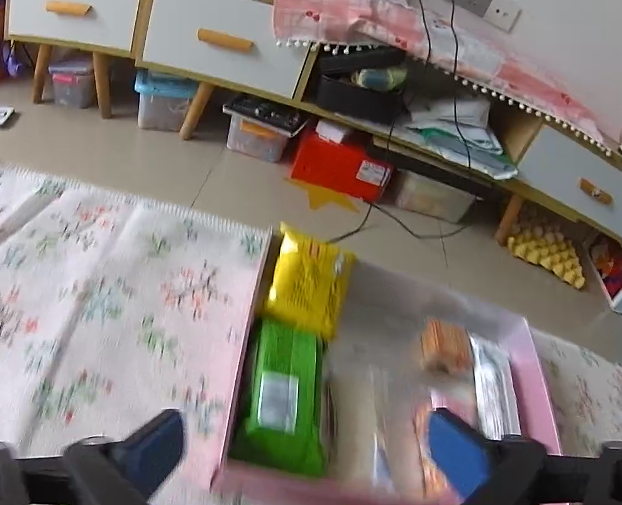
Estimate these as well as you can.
**Question:** Depth of the point at (220, 502) from the viewer? No need to be exact. Answer in a sentence.
**Answer:** From where the picture was taken, the point at (220, 502) is about 235 mm away.

**Question:** Depth of the yellow packet at pixel (310, 282) from the viewer? No need to be exact. Answer in a sentence.
**Answer:** Measured from the camera, the yellow packet at pixel (310, 282) is 324 mm away.

**Question:** How far away does the cracker pack at pixel (445, 345) sit from the point where this was shot? No need to be exact. Answer in a sentence.
**Answer:** The distance between the camera and the cracker pack at pixel (445, 345) comes out to 364 mm.

**Question:** How far does the point at (217, 100) lie from the point of view of this shot? No need to be exact. Answer in a sentence.
**Answer:** The estimated depth of the point at (217, 100) from the camera is 1072 mm.

**Question:** Roughly how much farther back than the point at (207, 302) is the point at (30, 116)? No need to be exact. Answer in a sentence.
**Answer:** The range offset of the point at (30, 116) beyond the point at (207, 302) is 653 mm.

**Question:** How far away does the point at (493, 378) sit from the point where this was shot? No need to be exact. Answer in a sentence.
**Answer:** The distance between the lens and the point at (493, 378) is 345 mm.

**Question:** In this picture, how far from the camera is the point at (543, 436)? No need to be exact. Answer in a sentence.
**Answer:** The picture puts the point at (543, 436) at a depth of 314 mm.

**Question:** Estimate how far from the lens the point at (306, 370) is. No need to be exact. Answer in a sentence.
**Answer:** As far as I can tell, the point at (306, 370) is 270 mm from the camera.

